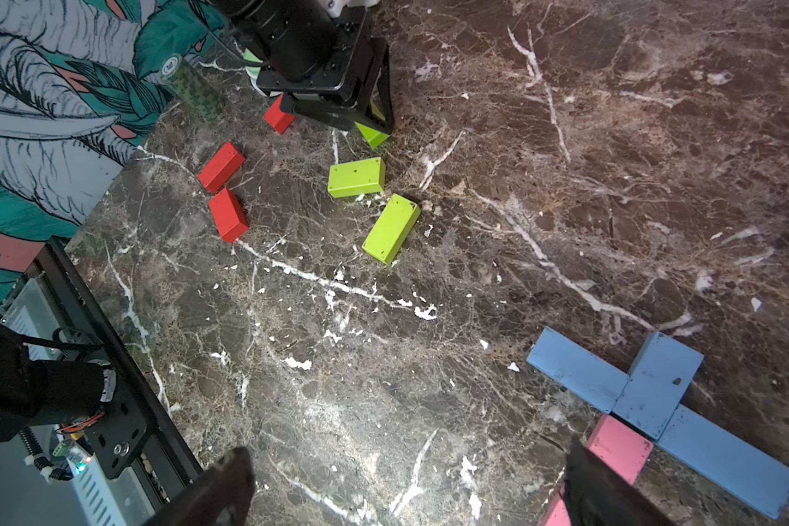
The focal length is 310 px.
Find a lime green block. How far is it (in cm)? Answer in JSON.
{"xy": [399, 216], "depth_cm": 29.8}
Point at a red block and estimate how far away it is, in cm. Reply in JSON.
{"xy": [221, 168], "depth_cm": 40.0}
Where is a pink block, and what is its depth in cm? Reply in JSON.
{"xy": [618, 445], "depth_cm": 20.3}
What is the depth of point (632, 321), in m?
0.230
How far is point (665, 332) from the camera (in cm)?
22.3
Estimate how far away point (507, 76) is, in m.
0.319
